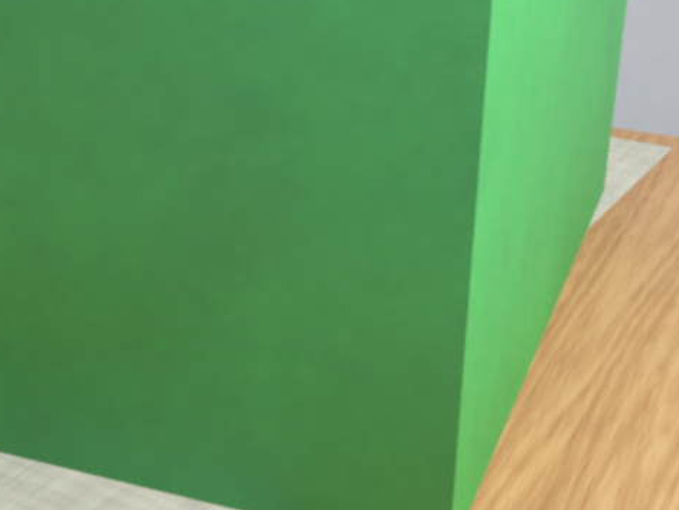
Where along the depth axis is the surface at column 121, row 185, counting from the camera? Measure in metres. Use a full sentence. The distance between the camera and the surface at column 121, row 185 comes out to 0.407 m.
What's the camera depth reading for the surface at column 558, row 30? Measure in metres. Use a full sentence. The estimated depth of the surface at column 558, row 30 from the camera is 0.476 m.
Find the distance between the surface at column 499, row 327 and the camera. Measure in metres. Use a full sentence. From the viewpoint of this photo, the surface at column 499, row 327 is 0.449 m away.
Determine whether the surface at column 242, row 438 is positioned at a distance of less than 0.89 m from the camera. yes
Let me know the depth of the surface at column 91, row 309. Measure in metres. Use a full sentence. From the viewpoint of this photo, the surface at column 91, row 309 is 0.431 m away.
